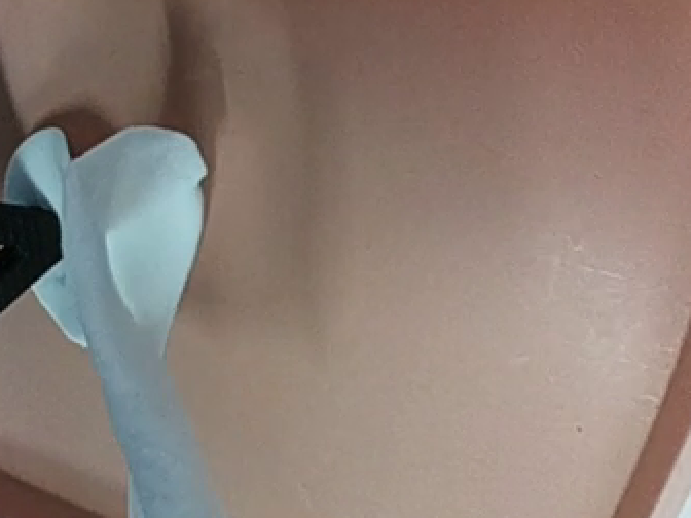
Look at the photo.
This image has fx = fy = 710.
Find the depth of point (416, 253). (Unit: metres) Number only.
0.176
I want to know how far point (441, 354) is from the camera. (Unit: metres) Number only.
0.184
Tell me which of point (319, 216) and point (404, 13) sits nearer to the lens.
point (404, 13)
Find the depth of point (469, 190). (Unit: metres) Number only.
0.166
Tell me the distance from the viewpoint to point (194, 29). (Unit: metres) Number only.
0.171
